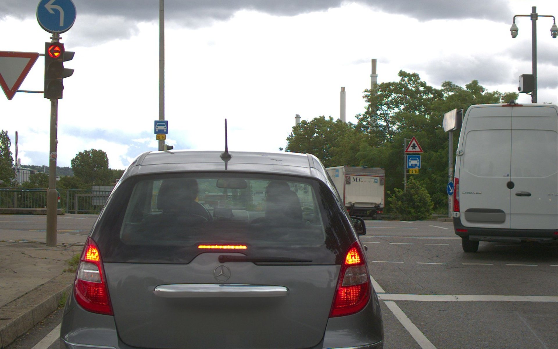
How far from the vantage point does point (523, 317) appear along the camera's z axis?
1002 centimetres

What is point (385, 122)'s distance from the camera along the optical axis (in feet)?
247

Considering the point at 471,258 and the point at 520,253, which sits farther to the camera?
the point at 520,253

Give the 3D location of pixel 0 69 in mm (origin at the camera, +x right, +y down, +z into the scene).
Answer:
(-4173, -1513, 15015)

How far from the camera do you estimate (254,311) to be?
203 inches

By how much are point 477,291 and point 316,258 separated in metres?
7.28

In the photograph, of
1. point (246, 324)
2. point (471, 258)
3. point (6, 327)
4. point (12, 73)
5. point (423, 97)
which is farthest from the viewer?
point (423, 97)

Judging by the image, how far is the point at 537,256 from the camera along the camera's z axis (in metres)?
17.6

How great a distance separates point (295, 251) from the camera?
5.46 m

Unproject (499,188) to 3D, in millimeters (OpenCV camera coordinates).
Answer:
(3588, 275, 16096)

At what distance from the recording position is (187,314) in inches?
200

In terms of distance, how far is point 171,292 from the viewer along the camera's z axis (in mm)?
5080

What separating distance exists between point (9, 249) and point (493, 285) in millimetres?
6992

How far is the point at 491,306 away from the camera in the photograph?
10798 mm

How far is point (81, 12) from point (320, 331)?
11.3 metres

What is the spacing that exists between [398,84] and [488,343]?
6626cm

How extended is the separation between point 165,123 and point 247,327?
38.8 metres

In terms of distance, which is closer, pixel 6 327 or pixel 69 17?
pixel 6 327

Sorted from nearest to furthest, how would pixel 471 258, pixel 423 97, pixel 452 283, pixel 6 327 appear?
pixel 6 327 → pixel 452 283 → pixel 471 258 → pixel 423 97

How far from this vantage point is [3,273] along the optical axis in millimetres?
11741

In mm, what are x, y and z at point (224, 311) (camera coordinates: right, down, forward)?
(-273, 718, 5132)

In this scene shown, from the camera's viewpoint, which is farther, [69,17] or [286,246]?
[69,17]

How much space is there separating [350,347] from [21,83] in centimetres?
1106
